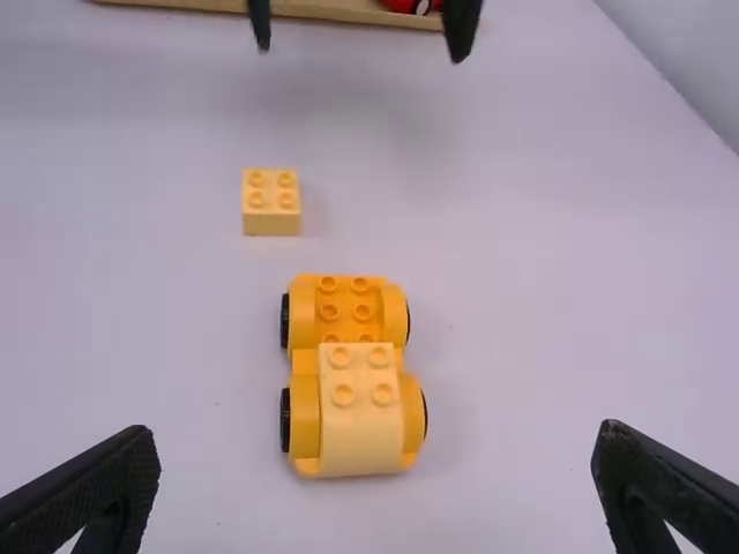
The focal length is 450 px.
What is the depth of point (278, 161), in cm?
29.8
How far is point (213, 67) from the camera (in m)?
0.343
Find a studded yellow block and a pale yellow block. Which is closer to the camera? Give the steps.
Studded yellow block: at (270, 191), depth ≈ 25.6 cm
Pale yellow block: at (358, 372), depth ≈ 18.1 cm
Depths: 18.1 < 25.6
Closer: pale yellow block
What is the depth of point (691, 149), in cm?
40.9
